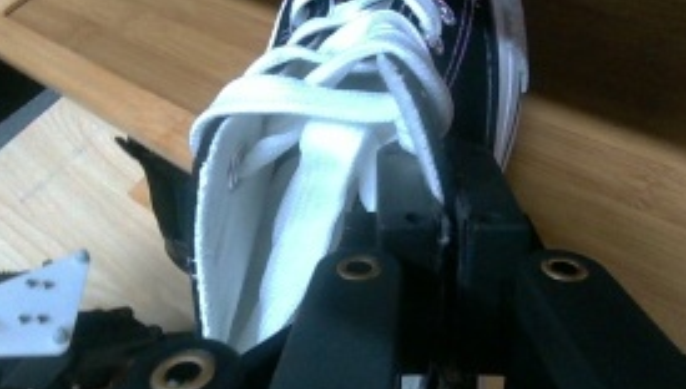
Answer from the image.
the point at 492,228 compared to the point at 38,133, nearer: The point at 492,228
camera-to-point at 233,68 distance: 24.3cm
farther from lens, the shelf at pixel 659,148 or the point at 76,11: The point at 76,11
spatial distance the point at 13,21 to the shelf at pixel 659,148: 32.5cm
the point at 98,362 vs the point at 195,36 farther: The point at 98,362
